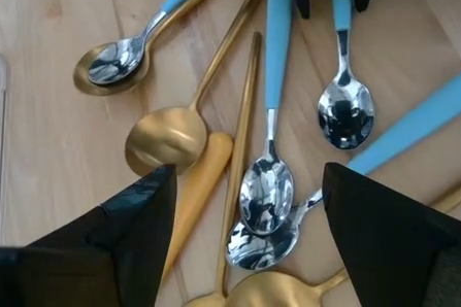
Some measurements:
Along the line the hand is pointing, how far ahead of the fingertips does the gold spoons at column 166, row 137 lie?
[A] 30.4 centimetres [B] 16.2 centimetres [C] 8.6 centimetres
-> C
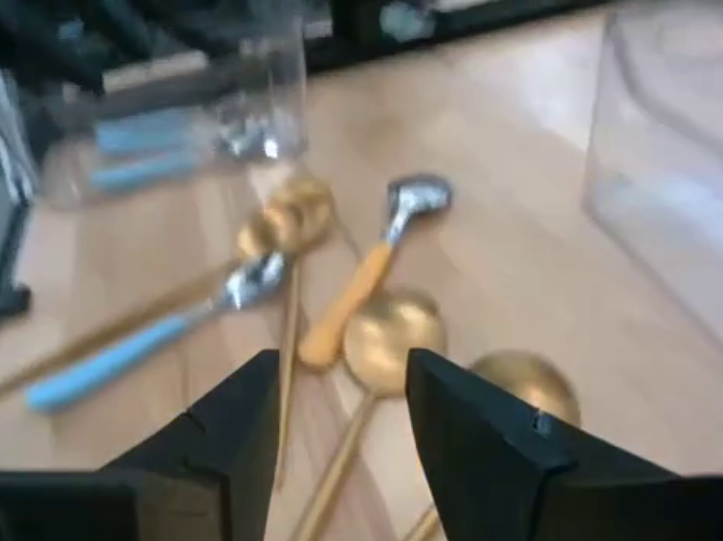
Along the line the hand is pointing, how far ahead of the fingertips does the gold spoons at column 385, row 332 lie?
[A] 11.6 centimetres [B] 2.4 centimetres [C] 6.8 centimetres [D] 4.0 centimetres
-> A
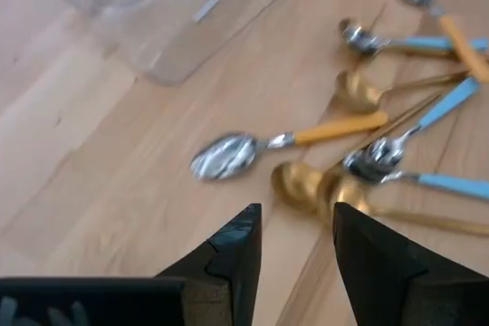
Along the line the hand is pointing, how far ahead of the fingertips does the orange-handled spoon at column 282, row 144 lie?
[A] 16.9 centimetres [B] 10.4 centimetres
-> A
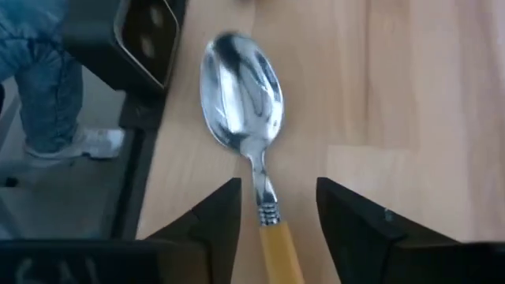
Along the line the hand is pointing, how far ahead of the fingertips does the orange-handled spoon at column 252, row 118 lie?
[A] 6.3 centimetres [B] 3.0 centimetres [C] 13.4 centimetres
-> B
